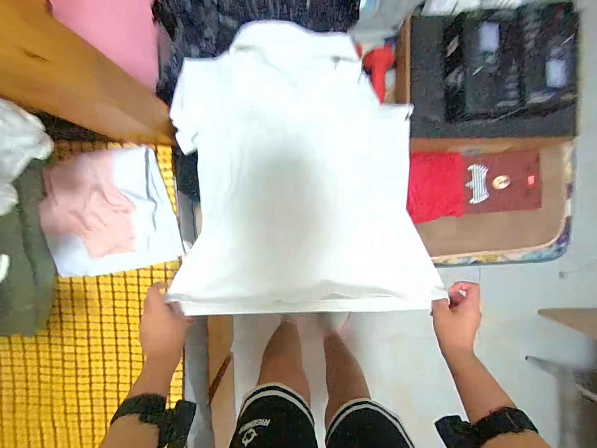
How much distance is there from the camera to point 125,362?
27.63 inches

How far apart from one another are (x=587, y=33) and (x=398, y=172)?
3.718 ft

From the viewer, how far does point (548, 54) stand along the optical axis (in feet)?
1.657

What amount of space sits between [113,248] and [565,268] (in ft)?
4.932

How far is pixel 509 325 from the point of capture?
1193 millimetres

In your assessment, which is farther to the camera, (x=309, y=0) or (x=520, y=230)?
(x=520, y=230)

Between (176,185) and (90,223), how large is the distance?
202 mm

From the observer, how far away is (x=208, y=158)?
1.792ft

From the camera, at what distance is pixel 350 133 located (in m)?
0.615

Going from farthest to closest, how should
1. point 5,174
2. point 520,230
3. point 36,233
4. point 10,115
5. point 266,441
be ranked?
1. point 520,230
2. point 36,233
3. point 266,441
4. point 5,174
5. point 10,115

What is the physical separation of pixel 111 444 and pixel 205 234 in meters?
0.321

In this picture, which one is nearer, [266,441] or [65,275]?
[266,441]

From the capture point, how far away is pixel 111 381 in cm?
69.9

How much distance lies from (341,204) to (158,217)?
0.402 m

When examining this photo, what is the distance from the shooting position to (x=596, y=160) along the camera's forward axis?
1118 mm

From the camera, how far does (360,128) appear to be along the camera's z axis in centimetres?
61.4

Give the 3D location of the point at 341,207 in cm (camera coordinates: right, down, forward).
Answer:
(9.0, -3.5, 60.5)

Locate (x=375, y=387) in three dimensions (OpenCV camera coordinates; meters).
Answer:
(0.245, 0.519, 0.921)

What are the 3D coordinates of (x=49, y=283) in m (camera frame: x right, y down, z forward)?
(-0.577, 0.137, 0.673)

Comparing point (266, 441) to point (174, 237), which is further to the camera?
point (174, 237)

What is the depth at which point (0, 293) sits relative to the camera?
572 millimetres

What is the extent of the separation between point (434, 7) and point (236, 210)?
632mm

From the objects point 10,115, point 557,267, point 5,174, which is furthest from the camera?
point 557,267
